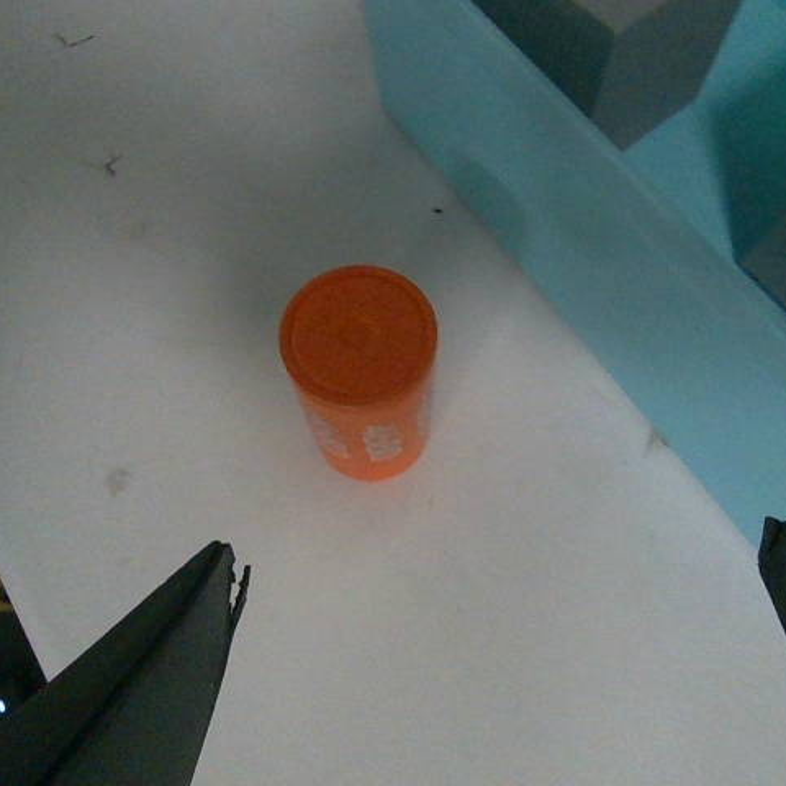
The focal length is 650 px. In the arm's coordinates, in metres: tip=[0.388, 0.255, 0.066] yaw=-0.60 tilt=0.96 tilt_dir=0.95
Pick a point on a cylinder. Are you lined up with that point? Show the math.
Cylinder: pixel (361, 374)
Where the gripper would land if it went straight down: (423, 637)
Offset right in the picture ~ -0.022 m
Offset up in the picture ~ 0.062 m
Picture right, in the arm's axes = (cos(yaw), sin(yaw)) = (cos(-0.60), sin(-0.60)) = (0.825, -0.565)
Picture up, in the arm's axes = (-sin(yaw), cos(yaw)) = (0.565, 0.825)
Move = offset right * picture right + offset up * picture up = -0.022 * (0.825, -0.565) + 0.062 * (0.565, 0.825) = (0.017, 0.064) m
Target = tip + move = (0.388, 0.255) + (0.017, 0.064) = (0.405, 0.319) m
Length of the move = sqrt(0.017**2 + 0.064**2) = 0.066 m
Lined up (within 0.02 m)? 0.066 >= 0.02, so no
